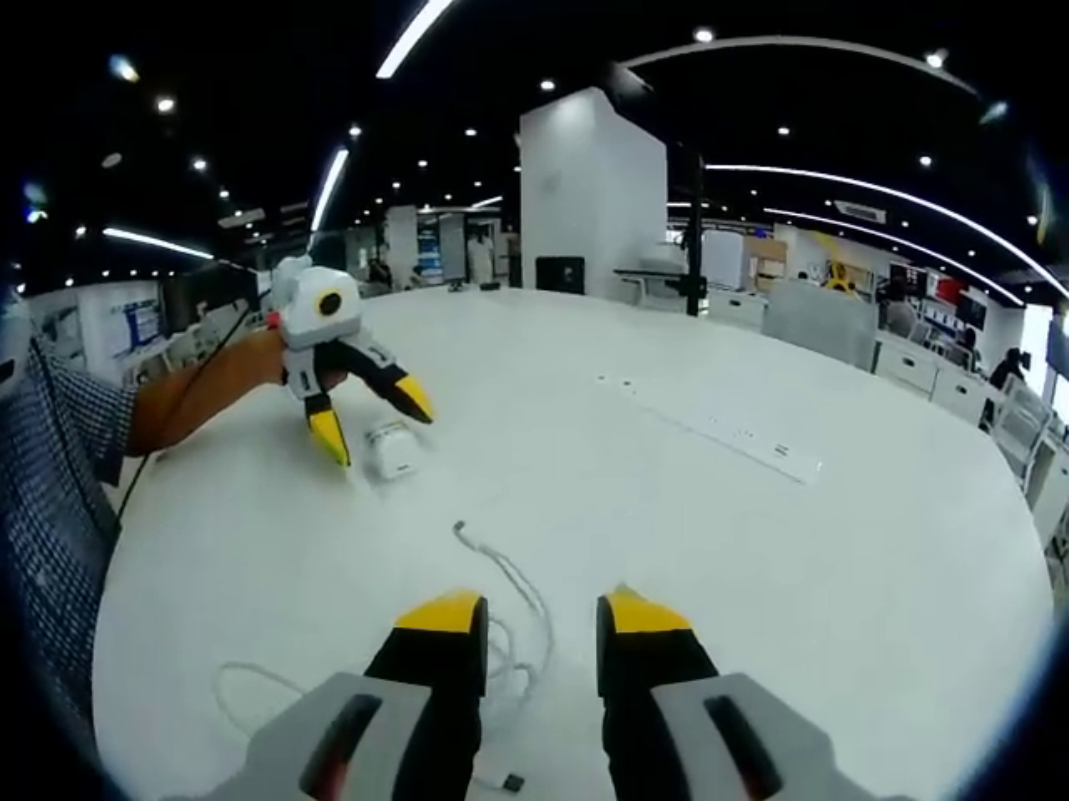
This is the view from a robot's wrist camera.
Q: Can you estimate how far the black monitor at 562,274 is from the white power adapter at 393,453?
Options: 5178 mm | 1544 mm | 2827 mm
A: 2827 mm
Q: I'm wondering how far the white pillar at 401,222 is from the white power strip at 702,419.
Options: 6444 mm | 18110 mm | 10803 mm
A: 6444 mm
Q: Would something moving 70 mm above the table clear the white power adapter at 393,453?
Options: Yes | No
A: Yes
